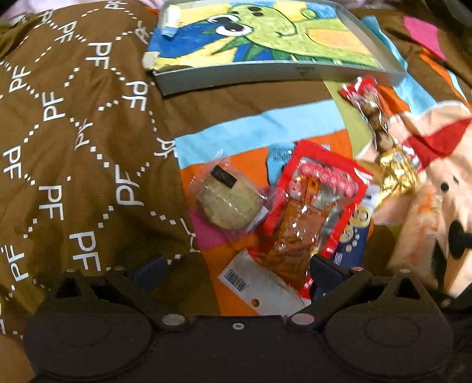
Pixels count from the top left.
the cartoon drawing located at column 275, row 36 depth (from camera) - 253 millimetres
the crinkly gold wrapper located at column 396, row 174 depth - 213 millimetres
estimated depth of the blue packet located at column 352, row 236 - 166 millimetres
